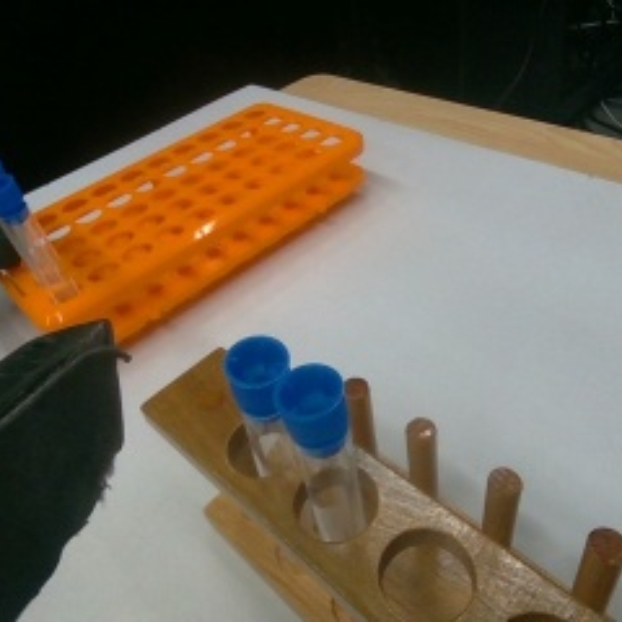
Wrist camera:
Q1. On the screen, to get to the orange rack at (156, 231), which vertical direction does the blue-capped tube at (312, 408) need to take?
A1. Up.

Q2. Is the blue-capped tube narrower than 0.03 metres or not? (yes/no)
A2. Yes.

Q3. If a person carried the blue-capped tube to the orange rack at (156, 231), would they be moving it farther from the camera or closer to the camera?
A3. Farther.

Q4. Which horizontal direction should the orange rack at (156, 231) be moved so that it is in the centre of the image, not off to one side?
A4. Right.

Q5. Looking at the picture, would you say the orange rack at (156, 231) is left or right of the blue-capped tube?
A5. Left.

